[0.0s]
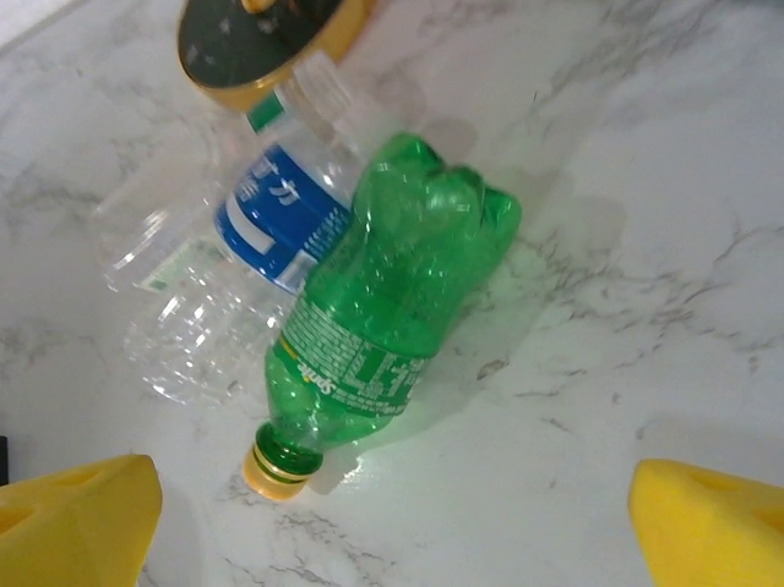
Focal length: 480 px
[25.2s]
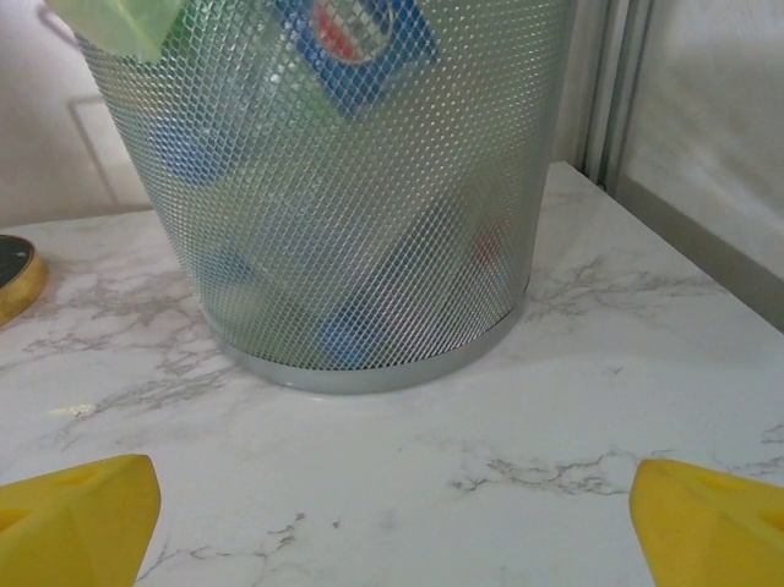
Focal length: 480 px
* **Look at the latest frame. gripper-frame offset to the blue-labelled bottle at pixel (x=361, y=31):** Left 1.1cm; up 8.5cm; forward 9.6cm
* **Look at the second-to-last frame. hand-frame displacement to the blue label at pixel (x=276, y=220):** Left 4.9cm; up 1.8cm; forward 12.1cm
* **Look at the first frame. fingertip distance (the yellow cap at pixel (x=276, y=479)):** 12.8cm
